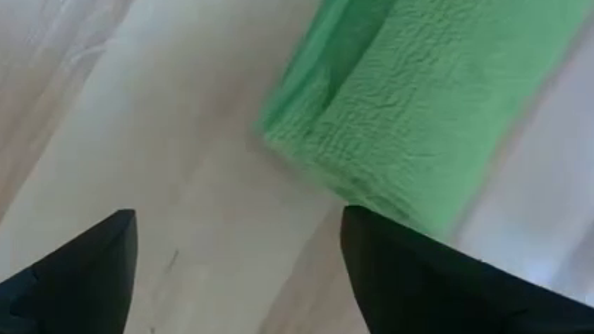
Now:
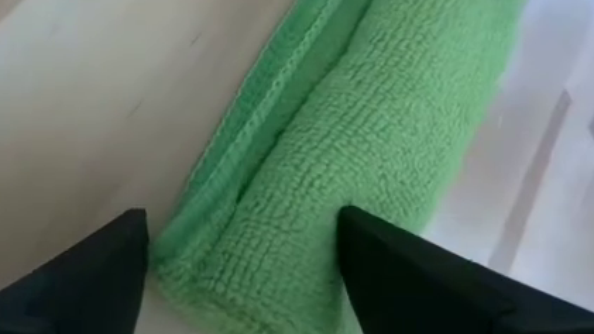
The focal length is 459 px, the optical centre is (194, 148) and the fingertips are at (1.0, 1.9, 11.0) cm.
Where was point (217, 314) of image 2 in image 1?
[318, 170]
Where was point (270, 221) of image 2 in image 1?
[366, 99]
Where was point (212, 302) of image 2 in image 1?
[313, 160]
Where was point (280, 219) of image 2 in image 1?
[375, 96]
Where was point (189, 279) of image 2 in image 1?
[294, 143]
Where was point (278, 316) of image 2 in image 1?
[365, 173]
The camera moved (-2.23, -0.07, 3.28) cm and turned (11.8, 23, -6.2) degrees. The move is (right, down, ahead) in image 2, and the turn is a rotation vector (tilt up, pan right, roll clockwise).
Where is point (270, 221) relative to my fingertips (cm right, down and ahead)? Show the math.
Same point in image 1: (366, 99)
Lens distortion: small
With the camera's turn undone = (366, 99) rotated by (-11.8, -23, 6.2) degrees = (173, 203)
Disparity in x = 173 - 270 = -97 px
Pixels from centre = 173 - 194 = -21 px
Depth = (focal length * move right - pixels from centre * move ahead) / disparity = (459 * (-2.23) - (-21) * 3.28) / (-97) = (-1023.57 - (-68.88)) / (-97) = -954.69 / (-97) = 9.8 cm
Right of the camera = (x - centre x) * depth / focal length = (270 - 194) * 9.8 / 459 = 1.6 cm
Down from the camera = (y - centre y) * depth / focal length = (221 - 148) * 9.8 / 459 = 1.6 cm
Offset = (right, down, depth) - fingertips = (1.6, 1.6, 9.8) - (1.0, 1.9, 11.0) = (0.6, -0.3, -1.2) cm
Between the fingers? yes
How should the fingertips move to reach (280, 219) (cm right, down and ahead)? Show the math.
Same point in image 1: (375, 96)
Lens distortion: small
With the camera's turn undone = (375, 96) rotated by (-11.8, -23, 6.2) degrees = (181, 201)
Disparity in x = 181 - 280 = -99 px
Pixels from centre = 181 - 194 = -13 px
Depth = (focal length * move right - pixels from centre * move ahead) / disparity = (459 * (-2.23) - (-13) * 3.28) / (-99) = (-1023.57 - (-42.64)) / (-99) = -980.93 / (-99) = 9.9 cm
Right of the camera = (x - centre x) * depth / focal length = (280 - 194) * 9.9 / 459 = 1.9 cm
Down from the camera = (y - centre y) * depth / focal length = (219 - 148) * 9.9 / 459 = 1.5 cm
Offset = (right, down, depth) - fingertips = (1.9, 1.5, 9.9) - (1.0, 1.9, 11.0) = (0.9, -0.4, -1.1) cm
Between the fingers? yes
